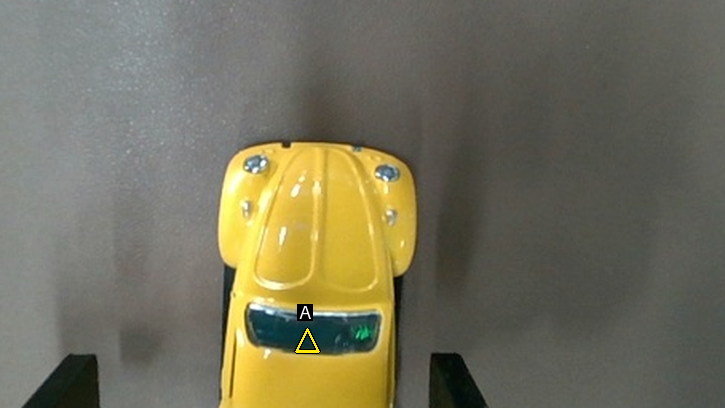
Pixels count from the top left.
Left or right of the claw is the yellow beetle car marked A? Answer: Right.
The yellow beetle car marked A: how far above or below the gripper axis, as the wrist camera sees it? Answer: 2.3 centimeters up.
